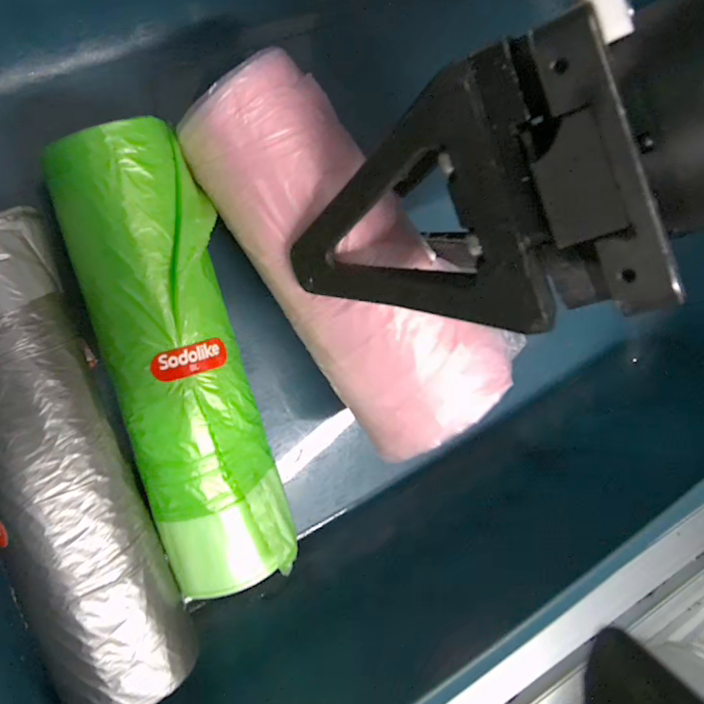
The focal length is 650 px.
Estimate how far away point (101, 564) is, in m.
0.191
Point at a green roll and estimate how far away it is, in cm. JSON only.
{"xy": [178, 341], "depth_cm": 20.0}
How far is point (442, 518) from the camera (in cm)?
26.7
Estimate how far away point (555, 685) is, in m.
0.309
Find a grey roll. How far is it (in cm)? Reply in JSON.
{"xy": [38, 442], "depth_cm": 18.6}
